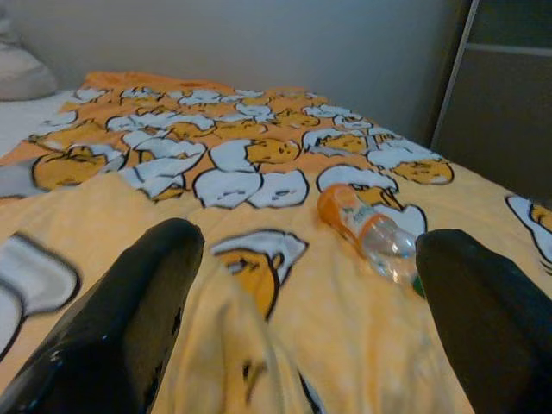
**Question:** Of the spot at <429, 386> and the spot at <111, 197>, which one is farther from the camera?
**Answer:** The spot at <111, 197> is further.

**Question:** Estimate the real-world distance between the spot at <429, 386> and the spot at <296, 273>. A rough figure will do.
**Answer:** Roughly 15 centimeters in a straight line.

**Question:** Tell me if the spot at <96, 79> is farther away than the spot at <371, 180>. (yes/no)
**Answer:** yes

